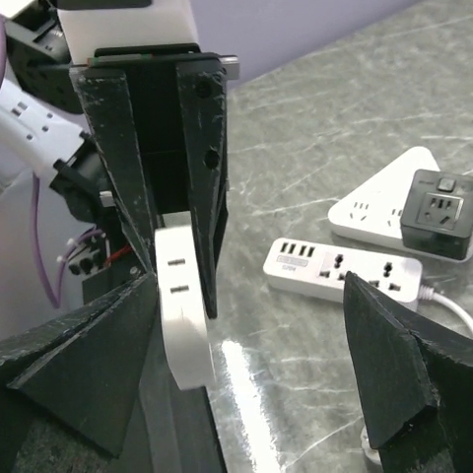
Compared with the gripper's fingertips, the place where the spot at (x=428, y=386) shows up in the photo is lower.
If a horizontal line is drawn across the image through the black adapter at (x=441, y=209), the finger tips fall below it.
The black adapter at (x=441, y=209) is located 0.248 metres from the end effector's fingertips.
